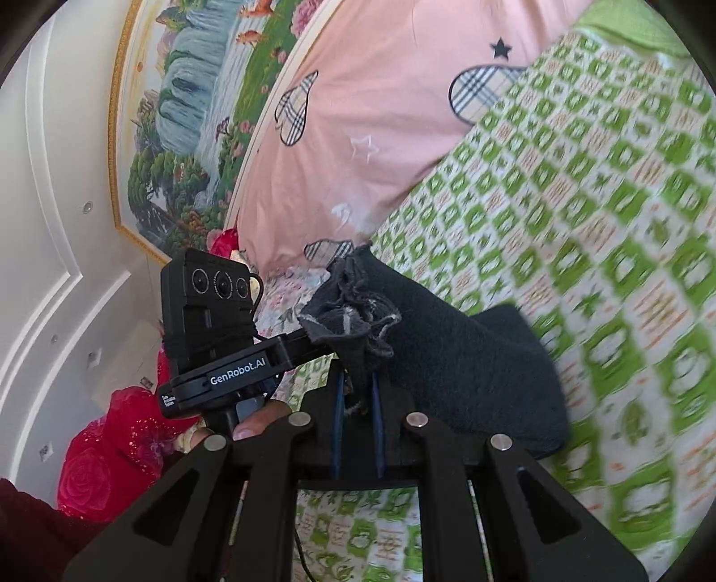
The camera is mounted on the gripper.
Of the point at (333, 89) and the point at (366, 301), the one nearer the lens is the point at (366, 301).
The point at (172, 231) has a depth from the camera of 125.8 cm.
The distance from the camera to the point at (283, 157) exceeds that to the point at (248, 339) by 37.0 cm.
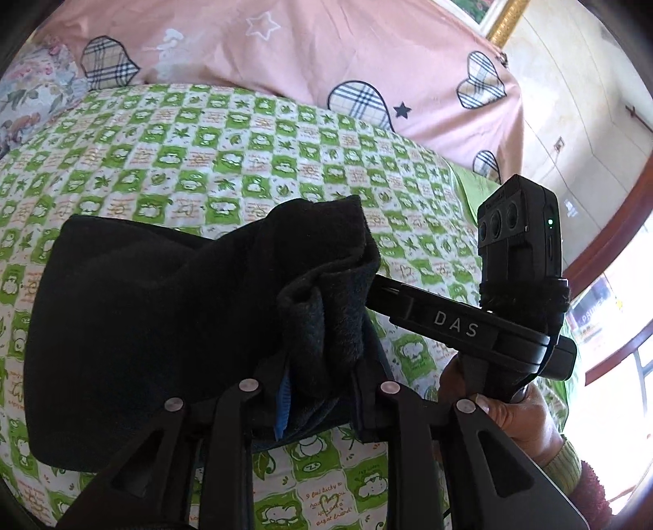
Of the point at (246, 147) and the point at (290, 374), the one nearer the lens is the point at (290, 374).
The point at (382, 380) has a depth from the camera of 8.2 cm.
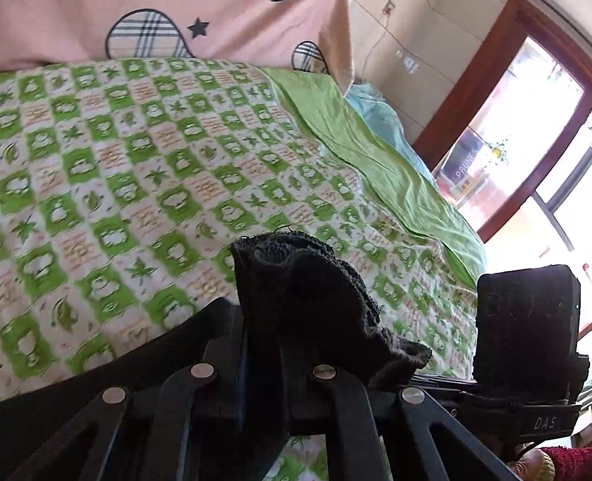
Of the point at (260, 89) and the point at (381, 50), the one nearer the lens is the point at (260, 89).
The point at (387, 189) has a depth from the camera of 54.4 cm.
